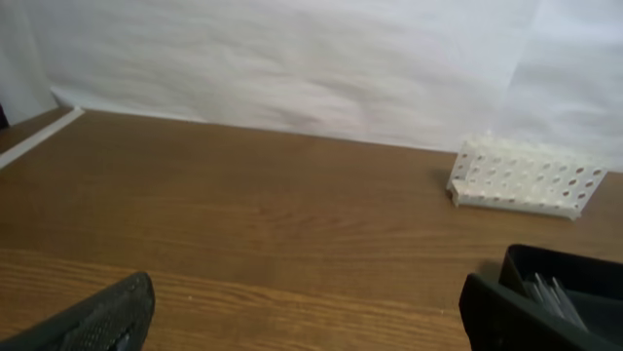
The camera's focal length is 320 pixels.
### How much jaw opening does the rack at 521,175 require? Answer in cm. Tell me briefly.
Looks like 10.1 cm.

### How far does the rack at 521,175 lie from the point of view of this shot? Answer in cm. Tell me briefly.
Its depth is about 44.3 cm.

